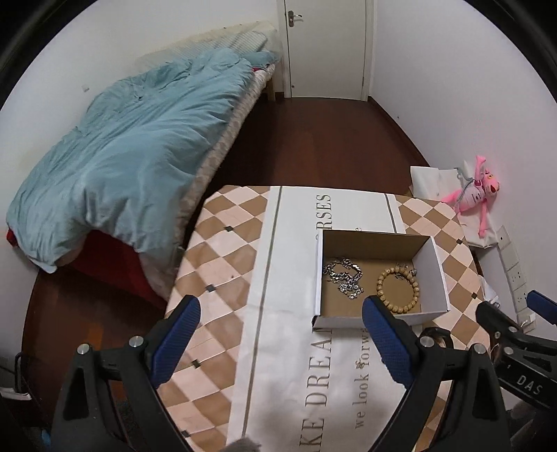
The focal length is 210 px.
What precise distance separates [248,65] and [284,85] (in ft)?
3.529

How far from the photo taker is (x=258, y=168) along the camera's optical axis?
1240 millimetres

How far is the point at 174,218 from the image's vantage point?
0.389 metres

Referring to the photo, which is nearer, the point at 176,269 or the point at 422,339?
the point at 422,339

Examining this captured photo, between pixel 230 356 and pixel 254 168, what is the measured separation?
1147 mm

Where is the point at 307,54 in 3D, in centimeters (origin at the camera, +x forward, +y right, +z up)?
(154.9, 27.9, 183.9)

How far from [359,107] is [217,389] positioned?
2.432 metres

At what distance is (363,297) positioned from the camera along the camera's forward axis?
0.968 feet

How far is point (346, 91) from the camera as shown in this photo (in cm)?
186.7

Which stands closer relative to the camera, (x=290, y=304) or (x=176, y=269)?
(x=290, y=304)

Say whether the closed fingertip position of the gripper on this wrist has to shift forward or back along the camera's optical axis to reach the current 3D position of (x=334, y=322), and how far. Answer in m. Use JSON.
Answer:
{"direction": "forward", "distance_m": 0.106}

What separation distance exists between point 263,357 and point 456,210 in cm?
92.2

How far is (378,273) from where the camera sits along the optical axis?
12.39 inches

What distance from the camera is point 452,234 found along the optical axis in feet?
1.130

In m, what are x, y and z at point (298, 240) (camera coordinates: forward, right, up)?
(0.365, 0.031, -0.006)

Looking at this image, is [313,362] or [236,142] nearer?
[313,362]

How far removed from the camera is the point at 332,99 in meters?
1.975

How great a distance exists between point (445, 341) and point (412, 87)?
163.2cm

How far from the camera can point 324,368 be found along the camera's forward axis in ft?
0.790

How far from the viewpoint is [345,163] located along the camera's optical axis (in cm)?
122.9

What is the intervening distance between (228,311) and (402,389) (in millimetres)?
285

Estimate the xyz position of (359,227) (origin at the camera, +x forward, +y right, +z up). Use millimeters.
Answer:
(372, 145, 16)

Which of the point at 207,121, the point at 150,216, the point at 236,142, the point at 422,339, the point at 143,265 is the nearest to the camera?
the point at 422,339

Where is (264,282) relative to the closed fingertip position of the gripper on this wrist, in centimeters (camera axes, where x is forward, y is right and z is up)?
(19.2, -2.3, -3.6)

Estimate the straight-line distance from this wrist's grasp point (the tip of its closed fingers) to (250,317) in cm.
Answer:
18.4

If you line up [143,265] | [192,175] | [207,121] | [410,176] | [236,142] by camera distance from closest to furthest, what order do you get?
[143,265] < [192,175] < [207,121] < [410,176] < [236,142]

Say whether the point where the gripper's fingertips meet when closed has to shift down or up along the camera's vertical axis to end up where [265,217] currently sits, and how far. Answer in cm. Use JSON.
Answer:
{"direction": "up", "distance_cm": 7.0}
